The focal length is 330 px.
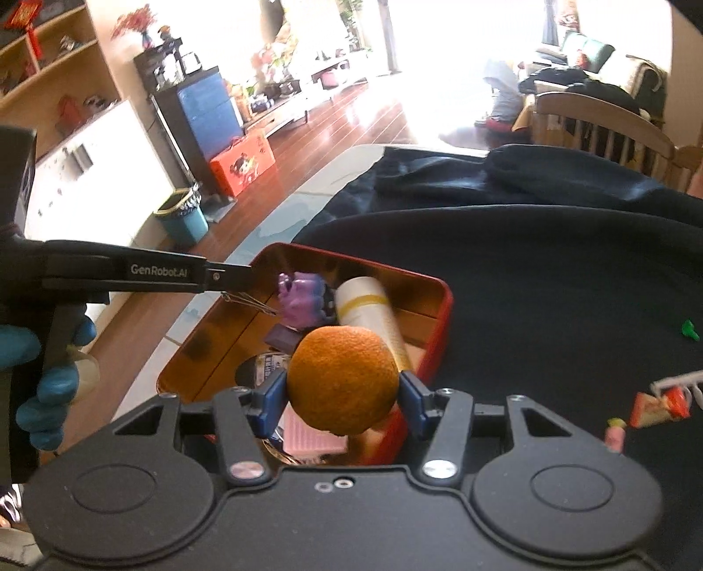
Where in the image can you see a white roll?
(364, 298)

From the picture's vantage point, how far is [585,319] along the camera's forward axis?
0.252 m

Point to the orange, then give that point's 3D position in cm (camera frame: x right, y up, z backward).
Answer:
[343, 377], at (0.0, -2.8, -11.9)

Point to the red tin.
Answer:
(441, 308)

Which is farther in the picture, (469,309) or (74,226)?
(74,226)

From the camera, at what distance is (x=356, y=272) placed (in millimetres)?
285

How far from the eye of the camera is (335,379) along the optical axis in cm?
11.9

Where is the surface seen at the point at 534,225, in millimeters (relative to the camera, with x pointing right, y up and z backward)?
(200, 79, -295)

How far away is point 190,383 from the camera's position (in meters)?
0.267

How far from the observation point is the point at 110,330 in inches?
58.74

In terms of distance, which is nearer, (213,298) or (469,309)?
(469,309)

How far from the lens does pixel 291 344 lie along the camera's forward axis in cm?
28.1

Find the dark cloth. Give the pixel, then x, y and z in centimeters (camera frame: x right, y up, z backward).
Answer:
[548, 285], at (20.6, 1.7, -28.3)

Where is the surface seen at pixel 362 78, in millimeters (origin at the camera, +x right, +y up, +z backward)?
(230, 2836, -3454)

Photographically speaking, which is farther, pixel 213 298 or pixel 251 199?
pixel 251 199

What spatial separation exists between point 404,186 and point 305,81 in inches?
117.36

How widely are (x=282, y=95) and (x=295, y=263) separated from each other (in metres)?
2.881

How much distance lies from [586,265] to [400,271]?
21.4cm

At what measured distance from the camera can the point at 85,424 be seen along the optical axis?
1111 mm

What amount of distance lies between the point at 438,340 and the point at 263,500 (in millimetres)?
199

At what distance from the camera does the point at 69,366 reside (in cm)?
12.4
